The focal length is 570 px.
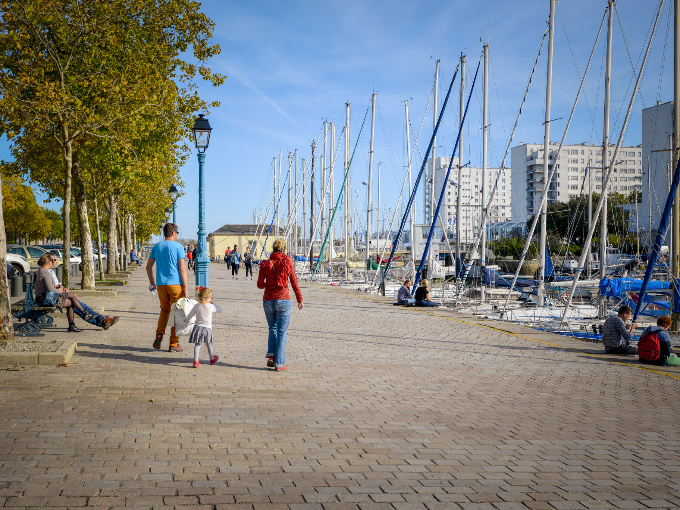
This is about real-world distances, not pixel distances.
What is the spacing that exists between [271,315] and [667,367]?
676 centimetres

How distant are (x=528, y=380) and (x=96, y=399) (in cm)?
568

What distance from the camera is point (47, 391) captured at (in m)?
6.35

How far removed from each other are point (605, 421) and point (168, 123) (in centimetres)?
1602

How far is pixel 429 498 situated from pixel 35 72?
556 inches

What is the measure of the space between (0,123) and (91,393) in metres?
13.1

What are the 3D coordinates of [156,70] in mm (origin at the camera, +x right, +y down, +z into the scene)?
(-5034, -5062, 15728)

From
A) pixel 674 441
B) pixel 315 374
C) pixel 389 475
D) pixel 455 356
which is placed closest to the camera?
pixel 389 475

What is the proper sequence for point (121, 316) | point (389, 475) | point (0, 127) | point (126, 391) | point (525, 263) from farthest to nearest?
point (525, 263)
point (0, 127)
point (121, 316)
point (126, 391)
point (389, 475)

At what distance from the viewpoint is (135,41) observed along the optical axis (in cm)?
1625

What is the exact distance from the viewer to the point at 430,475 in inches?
174

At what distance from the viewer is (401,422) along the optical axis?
19.2ft

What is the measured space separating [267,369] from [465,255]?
16362 millimetres

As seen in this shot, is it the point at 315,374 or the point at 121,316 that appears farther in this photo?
the point at 121,316

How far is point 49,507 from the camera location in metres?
3.55

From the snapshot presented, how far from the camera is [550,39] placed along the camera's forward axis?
66.8 feet

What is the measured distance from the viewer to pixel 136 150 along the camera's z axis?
18.6 meters

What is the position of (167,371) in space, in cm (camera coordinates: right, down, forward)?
(-236, 159, 783)

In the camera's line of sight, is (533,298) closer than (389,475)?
No

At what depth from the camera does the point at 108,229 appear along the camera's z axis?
113ft

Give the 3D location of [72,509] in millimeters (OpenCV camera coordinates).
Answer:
(-1649, 1573, 3526)

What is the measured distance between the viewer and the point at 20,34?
1369 centimetres

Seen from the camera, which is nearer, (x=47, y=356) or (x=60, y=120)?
(x=47, y=356)
